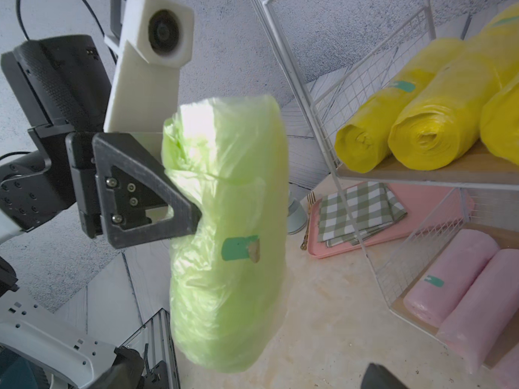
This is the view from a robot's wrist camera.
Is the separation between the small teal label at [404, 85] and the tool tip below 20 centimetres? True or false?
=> false
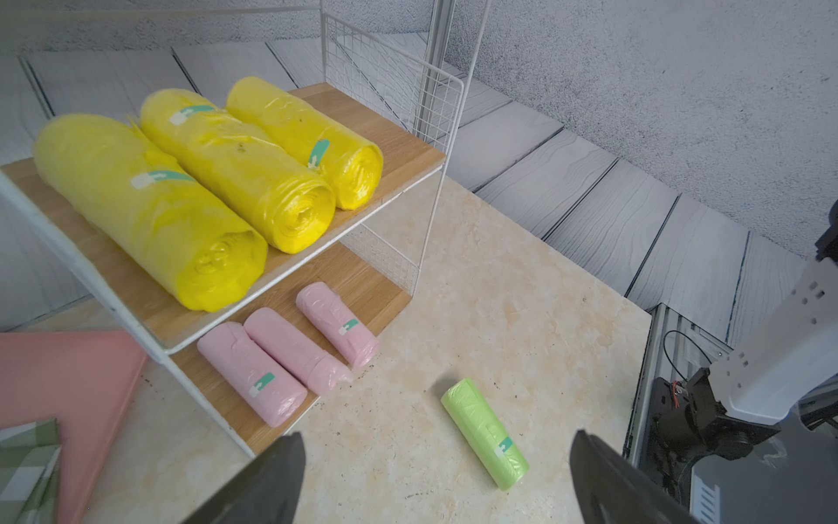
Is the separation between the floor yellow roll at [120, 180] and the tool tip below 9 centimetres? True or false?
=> false
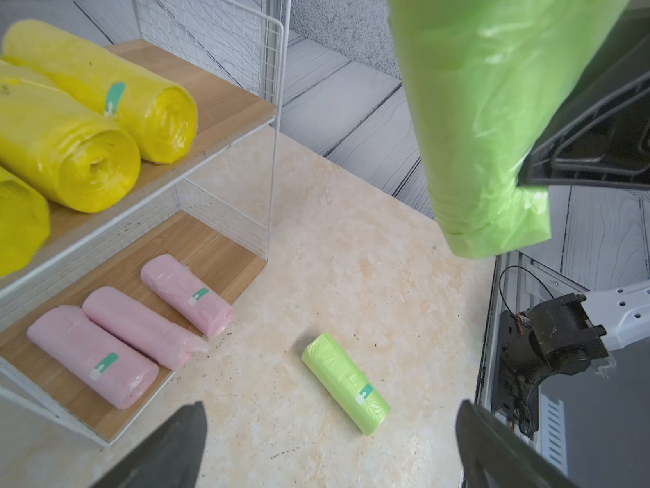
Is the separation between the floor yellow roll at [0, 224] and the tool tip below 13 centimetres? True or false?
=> false
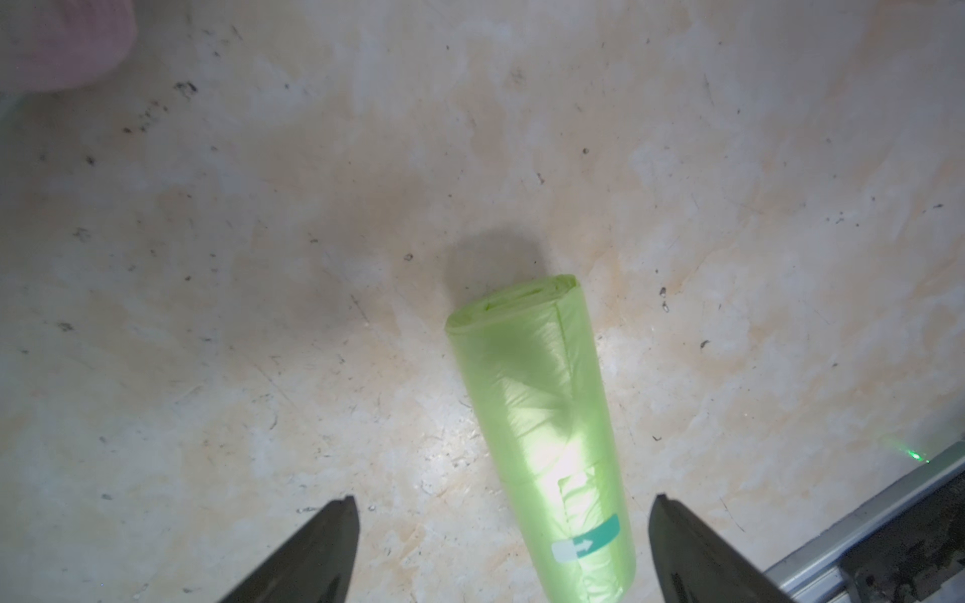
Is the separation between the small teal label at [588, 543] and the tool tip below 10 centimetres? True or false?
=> true
